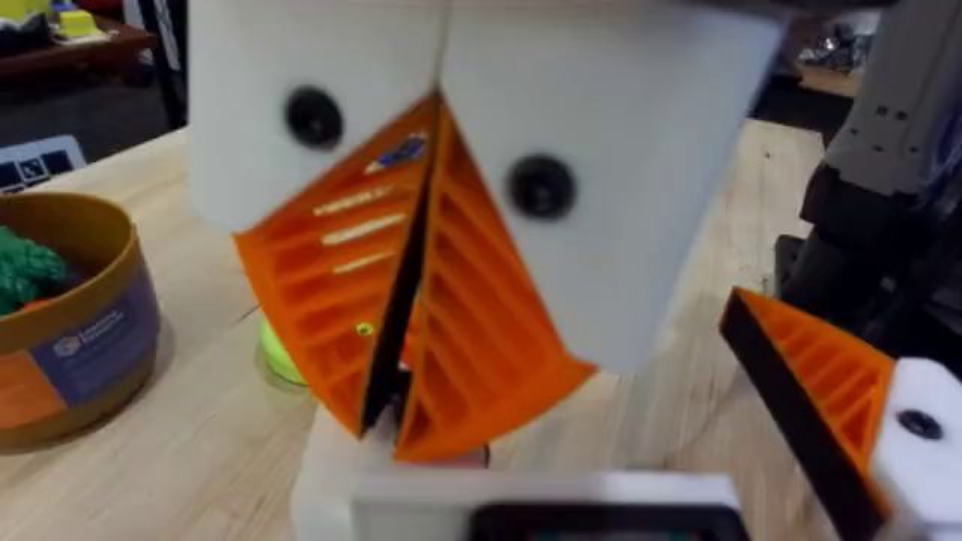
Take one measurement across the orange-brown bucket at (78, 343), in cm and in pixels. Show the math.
Real size ≈ 14.7 cm
Edges: (79, 194), (79, 427)
Apparent size = 427 − 194 = 233 px
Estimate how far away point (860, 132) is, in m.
0.37
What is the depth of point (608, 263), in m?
0.10
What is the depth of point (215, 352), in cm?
38.4
